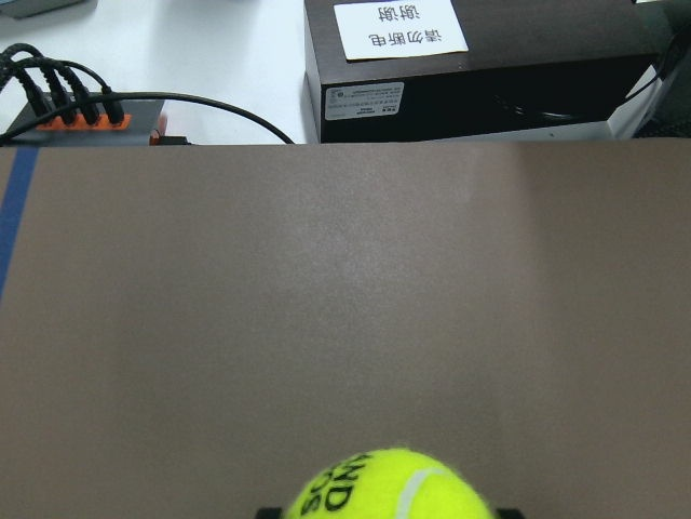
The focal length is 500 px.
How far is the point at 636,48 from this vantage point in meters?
0.34

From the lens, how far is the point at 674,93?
355 mm

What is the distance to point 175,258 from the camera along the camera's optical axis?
23.2 cm

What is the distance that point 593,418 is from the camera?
0.21 meters

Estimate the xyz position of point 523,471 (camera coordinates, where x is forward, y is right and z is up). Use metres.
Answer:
(0.199, 0.071, -0.085)

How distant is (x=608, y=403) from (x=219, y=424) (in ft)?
0.53

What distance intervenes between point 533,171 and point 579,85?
13.7cm

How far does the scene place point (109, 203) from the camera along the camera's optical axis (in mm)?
243

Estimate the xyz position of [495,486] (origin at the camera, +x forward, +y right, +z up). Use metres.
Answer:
(0.196, 0.059, -0.090)

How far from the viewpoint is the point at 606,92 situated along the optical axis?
1.183ft

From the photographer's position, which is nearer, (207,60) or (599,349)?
(599,349)

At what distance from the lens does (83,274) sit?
0.23m

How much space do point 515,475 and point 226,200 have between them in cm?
17.7

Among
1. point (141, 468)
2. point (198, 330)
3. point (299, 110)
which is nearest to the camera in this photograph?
point (141, 468)

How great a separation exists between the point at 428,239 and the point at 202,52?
29.3 centimetres

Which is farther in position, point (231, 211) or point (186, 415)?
point (231, 211)

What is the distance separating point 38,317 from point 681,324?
0.29 metres

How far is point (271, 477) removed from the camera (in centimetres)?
19.5

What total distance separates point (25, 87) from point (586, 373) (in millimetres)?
372

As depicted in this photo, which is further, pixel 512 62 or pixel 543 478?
pixel 512 62

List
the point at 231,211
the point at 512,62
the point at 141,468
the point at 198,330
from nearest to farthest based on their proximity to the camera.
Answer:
the point at 141,468 → the point at 198,330 → the point at 231,211 → the point at 512,62

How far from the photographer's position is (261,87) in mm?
408

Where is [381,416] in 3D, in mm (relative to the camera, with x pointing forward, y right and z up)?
(206, 15, -66)
